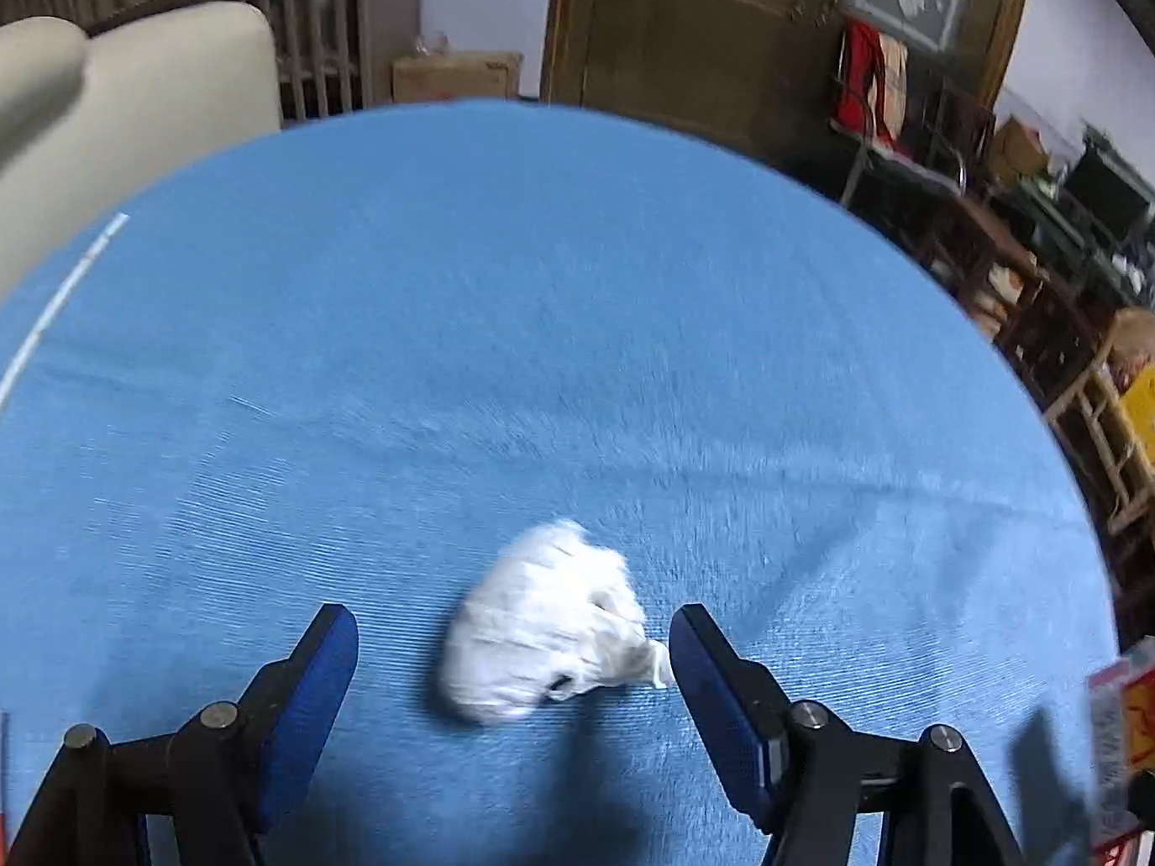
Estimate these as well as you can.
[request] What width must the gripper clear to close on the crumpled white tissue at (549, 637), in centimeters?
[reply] 5.2cm or so.
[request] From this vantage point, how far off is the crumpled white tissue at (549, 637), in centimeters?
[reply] Depth: 12.3cm.
